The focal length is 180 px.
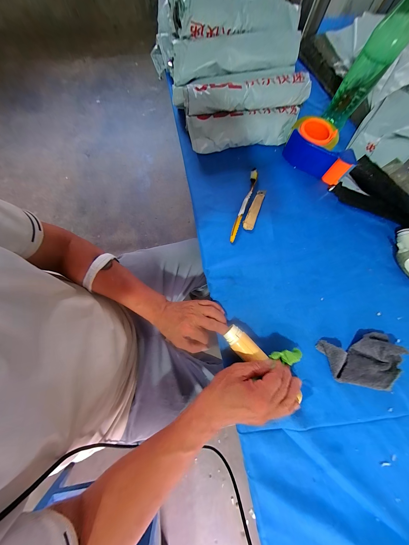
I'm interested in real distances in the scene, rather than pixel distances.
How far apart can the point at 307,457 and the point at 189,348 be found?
0.836 ft

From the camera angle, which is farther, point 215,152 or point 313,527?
point 215,152

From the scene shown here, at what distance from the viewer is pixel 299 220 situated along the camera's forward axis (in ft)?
1.281

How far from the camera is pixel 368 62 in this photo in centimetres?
32.1

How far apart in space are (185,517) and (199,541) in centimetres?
8.9

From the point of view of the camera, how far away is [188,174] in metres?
0.426

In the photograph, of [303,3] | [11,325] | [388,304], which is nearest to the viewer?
[11,325]

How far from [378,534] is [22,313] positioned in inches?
23.14

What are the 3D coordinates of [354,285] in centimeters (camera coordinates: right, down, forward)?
(31.1, 2.6, 36.7)

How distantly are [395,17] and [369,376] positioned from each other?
0.593m

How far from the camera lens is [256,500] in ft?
0.882

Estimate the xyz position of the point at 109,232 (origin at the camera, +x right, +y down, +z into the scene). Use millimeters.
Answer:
(-577, -239, 1068)

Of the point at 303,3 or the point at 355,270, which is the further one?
the point at 303,3

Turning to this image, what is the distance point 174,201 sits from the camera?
3.767 feet

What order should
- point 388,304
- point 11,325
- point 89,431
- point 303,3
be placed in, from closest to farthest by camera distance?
point 11,325 < point 89,431 < point 388,304 < point 303,3

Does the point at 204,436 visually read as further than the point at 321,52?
No

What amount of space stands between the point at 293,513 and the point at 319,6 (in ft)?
3.729

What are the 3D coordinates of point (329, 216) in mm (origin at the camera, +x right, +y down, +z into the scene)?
(282, -126, 398)

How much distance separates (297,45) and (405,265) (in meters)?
0.496

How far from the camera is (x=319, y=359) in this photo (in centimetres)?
32.6

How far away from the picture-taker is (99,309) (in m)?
0.323

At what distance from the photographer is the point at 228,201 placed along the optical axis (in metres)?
0.401

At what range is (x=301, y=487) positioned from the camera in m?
0.278
